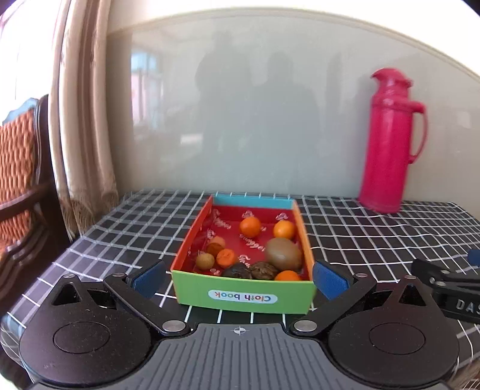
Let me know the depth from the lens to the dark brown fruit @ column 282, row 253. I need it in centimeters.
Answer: 29.8 centimeters
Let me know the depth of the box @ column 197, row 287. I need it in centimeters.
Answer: 23.6 centimeters
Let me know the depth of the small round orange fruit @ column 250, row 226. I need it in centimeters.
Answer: 39.1 centimeters
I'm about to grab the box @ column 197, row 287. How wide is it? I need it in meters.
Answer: 0.168 meters
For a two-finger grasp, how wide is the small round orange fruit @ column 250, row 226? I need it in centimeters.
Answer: 3.9 centimeters
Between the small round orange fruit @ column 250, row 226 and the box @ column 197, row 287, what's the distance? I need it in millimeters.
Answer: 177 millimeters
